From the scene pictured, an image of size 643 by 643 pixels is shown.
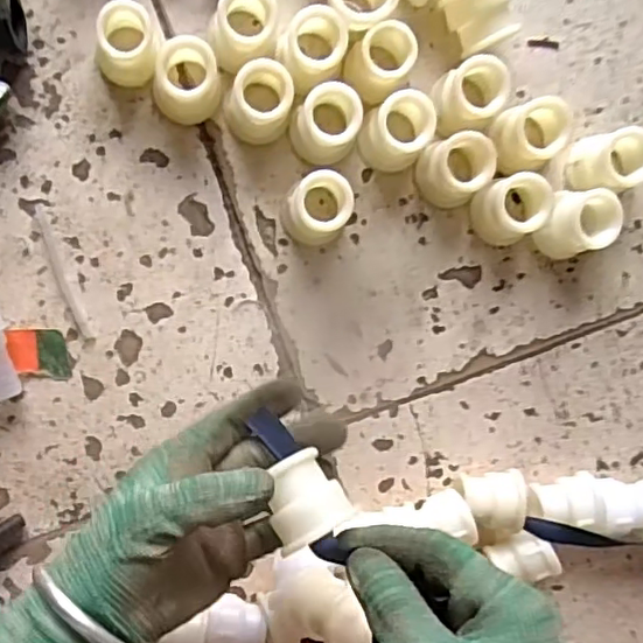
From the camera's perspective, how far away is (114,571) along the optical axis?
0.275m

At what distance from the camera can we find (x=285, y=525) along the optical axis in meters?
0.302

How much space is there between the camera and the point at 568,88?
0.506 m

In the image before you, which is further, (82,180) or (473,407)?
(473,407)

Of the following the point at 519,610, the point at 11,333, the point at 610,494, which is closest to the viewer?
the point at 519,610

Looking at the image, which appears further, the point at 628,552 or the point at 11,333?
the point at 628,552

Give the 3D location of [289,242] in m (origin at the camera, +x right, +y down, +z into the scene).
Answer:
(-0.022, -0.051, 0.469)

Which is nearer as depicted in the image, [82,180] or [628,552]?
[82,180]

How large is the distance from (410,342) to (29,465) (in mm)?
270

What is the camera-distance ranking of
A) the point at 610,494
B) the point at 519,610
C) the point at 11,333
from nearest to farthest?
the point at 519,610 < the point at 11,333 < the point at 610,494

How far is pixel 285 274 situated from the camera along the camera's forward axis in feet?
1.532

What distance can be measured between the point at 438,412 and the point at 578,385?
0.099 meters

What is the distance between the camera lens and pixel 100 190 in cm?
44.7

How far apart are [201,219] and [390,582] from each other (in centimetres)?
27.0

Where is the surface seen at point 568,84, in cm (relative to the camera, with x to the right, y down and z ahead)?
(15.9, -15.2, 50.6)

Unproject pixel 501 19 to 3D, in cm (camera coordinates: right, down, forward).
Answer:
(10.5, -18.0, 46.7)

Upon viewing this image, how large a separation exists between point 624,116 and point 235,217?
0.269 metres

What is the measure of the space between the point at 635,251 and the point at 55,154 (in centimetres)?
39.5

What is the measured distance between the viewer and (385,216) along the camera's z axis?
482mm

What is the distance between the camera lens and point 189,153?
0.458 meters

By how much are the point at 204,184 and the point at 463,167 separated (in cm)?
17.1

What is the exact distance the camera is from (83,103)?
44.5 cm

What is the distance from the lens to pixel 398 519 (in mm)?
454
